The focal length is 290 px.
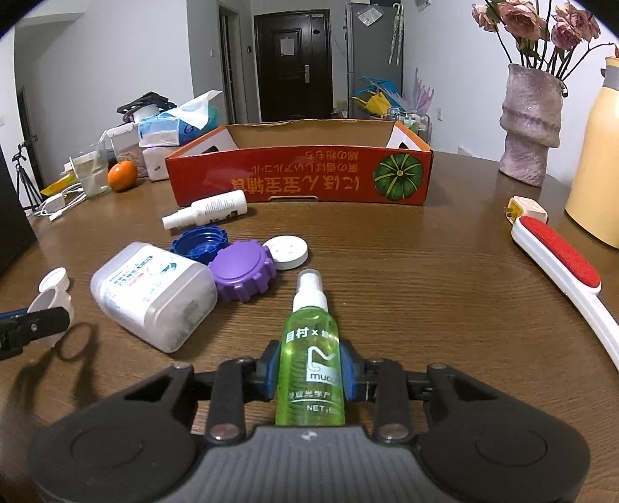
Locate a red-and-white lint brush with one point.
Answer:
[561, 271]

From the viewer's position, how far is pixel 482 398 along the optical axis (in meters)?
0.068

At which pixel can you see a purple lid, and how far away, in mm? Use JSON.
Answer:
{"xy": [241, 274], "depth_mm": 202}

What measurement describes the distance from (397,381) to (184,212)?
0.290 meters

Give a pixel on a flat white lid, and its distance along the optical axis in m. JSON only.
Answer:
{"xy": [288, 251], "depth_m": 0.245}

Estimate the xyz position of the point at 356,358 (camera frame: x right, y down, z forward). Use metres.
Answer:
(0.018, 0.031, 0.111)

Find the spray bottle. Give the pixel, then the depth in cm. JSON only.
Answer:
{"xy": [309, 360], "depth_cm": 12.4}

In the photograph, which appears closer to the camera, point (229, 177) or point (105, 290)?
point (105, 290)

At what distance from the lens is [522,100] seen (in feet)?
1.135

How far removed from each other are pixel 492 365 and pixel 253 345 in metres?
0.159

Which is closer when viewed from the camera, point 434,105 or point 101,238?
point 101,238

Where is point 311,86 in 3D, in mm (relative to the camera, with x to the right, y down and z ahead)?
(14, -3049, 3806)

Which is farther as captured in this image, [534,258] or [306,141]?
[306,141]

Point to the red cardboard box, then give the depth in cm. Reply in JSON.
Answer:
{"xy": [301, 174], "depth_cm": 32.0}

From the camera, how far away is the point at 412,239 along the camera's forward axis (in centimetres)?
27.4

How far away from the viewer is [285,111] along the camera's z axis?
4101 mm

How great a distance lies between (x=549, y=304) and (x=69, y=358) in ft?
1.360

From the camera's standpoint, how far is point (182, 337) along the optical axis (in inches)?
6.94

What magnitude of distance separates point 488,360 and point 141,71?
3255 millimetres

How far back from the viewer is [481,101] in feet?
3.176

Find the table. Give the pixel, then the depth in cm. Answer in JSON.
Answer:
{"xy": [425, 278], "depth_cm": 22.7}

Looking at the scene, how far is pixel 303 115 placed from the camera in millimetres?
4139

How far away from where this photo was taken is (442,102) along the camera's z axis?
1.443m
